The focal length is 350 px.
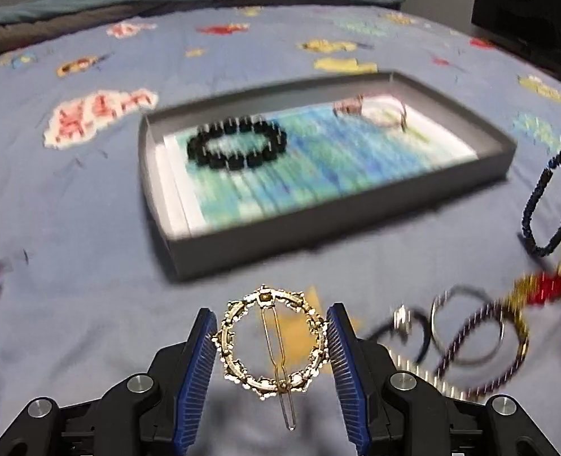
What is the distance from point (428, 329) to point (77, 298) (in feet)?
0.648

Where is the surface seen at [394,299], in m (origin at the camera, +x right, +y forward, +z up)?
(0.064, 0.185, -0.040)

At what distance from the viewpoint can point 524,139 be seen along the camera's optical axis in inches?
13.54

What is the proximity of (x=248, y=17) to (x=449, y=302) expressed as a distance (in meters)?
0.926

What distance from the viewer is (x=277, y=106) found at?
0.349 meters

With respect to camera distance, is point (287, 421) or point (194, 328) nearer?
point (194, 328)

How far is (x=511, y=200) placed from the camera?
0.246 meters

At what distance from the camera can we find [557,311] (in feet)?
0.569

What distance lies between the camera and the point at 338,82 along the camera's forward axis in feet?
1.186

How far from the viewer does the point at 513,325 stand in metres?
0.171

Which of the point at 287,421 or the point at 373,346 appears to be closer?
the point at 373,346

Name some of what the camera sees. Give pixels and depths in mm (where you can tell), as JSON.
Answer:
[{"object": "black monitor", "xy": [536, 8]}, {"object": "grey tray", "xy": [330, 229], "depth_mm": 211}, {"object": "black bead bracelet", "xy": [237, 147]}, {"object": "round gold hair clip", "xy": [272, 348], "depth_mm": 149}]

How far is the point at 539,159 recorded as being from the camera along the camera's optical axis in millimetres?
310

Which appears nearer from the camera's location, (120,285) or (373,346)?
(373,346)

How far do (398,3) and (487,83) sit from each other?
906 millimetres

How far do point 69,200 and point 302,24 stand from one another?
0.740m

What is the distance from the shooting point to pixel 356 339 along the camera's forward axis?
0.097m

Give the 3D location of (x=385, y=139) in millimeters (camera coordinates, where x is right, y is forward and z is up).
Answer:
(100, 314, 84)
